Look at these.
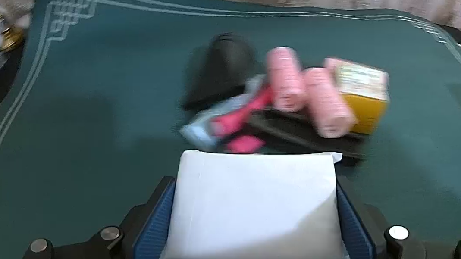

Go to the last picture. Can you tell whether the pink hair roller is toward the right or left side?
right
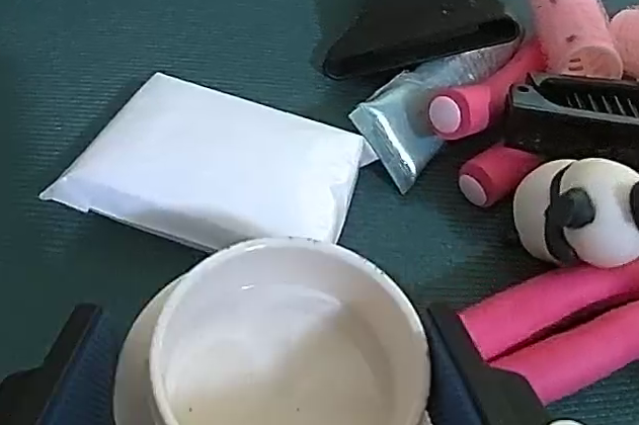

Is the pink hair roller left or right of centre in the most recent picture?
right
